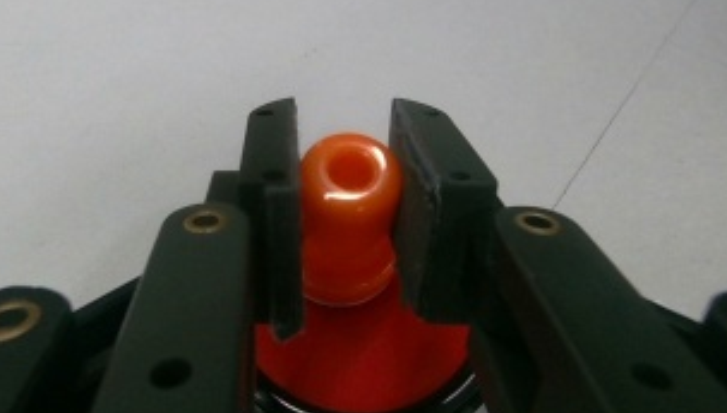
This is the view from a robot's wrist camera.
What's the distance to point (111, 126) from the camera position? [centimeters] Somewhere near 14.3 cm.
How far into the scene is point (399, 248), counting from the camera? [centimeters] I'd estimate 9.8 cm.
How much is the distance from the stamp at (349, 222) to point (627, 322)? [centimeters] Straight line: 4.8 cm.
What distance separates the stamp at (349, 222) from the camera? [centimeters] The stamp at (349, 222) sits about 9.5 cm away.
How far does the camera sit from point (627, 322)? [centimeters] 6.0 cm, roughly.
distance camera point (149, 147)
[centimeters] It's about 14.0 cm away.
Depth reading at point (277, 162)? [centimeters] Its depth is about 8.2 cm.
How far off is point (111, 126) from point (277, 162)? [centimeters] Approximately 8.7 cm.
